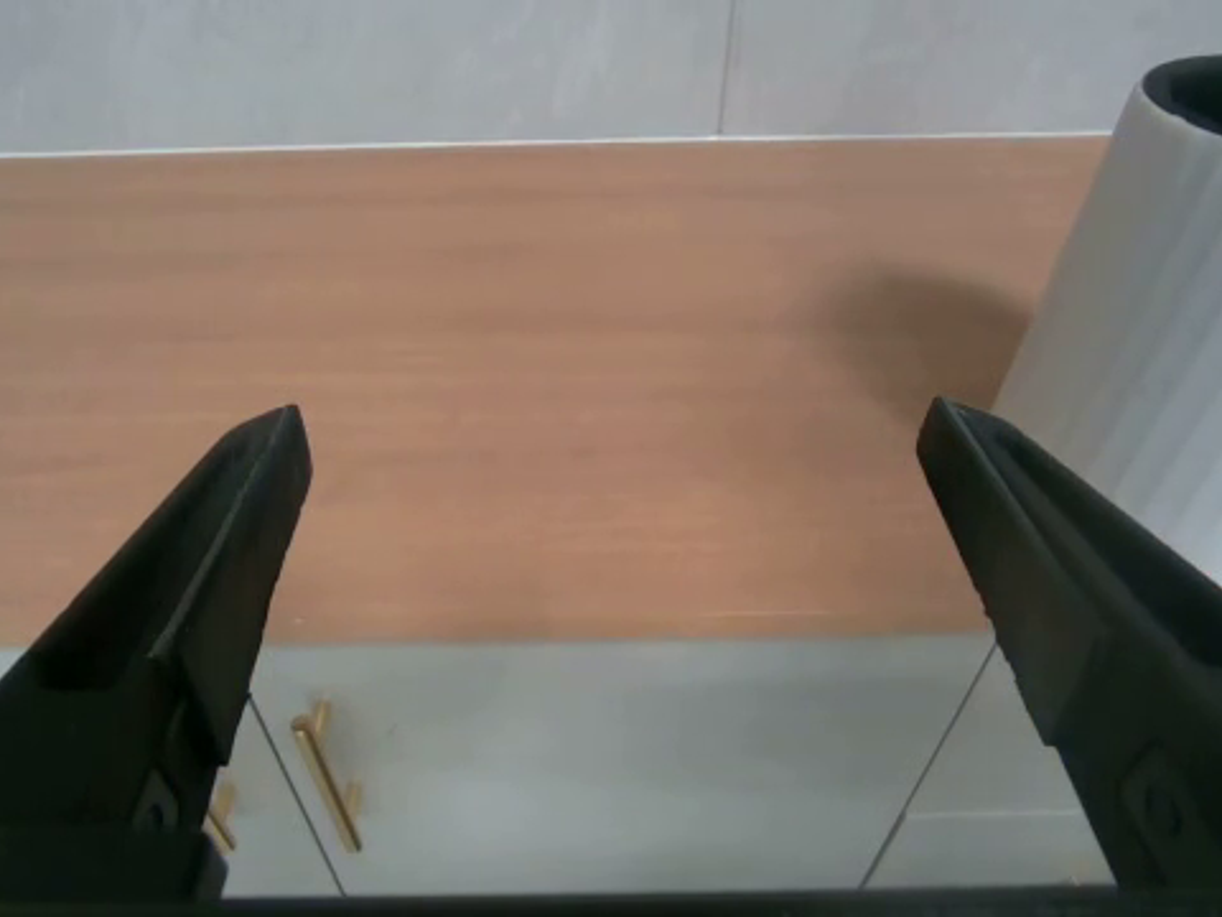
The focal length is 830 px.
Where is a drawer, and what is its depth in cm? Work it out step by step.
Location: (607, 765)
Edge pixels: (288, 773), (924, 761)
Apparent size = √((924 - 288)² + (773 - 761)²) = 636 px
Physical size ≈ 36.3 cm
Depth = focal length × physical size / apparent size = 830 × 36.3 / 636 = 47.4 cm
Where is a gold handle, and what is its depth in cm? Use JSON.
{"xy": [309, 727], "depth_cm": 40.1}
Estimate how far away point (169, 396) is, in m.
0.482
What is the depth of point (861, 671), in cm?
40.1
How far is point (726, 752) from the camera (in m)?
0.456
